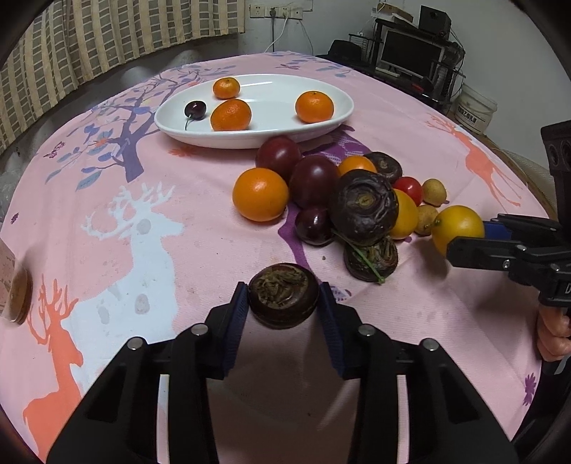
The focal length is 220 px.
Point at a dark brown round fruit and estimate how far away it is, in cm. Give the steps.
Pixel: (284, 300)
Endpoints: (249, 296), (318, 296)
Size in pixels = 318 − 249 = 69 px
True size ≈ 3.5 cm
Distance = focal length × true size ÷ size in pixels = 220 × 3.5 ÷ 69 = 11.2 cm
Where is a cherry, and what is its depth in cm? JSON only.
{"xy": [196, 109], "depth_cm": 23.0}
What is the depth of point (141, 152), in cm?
20.9
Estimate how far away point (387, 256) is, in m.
0.123
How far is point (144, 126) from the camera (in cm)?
25.4
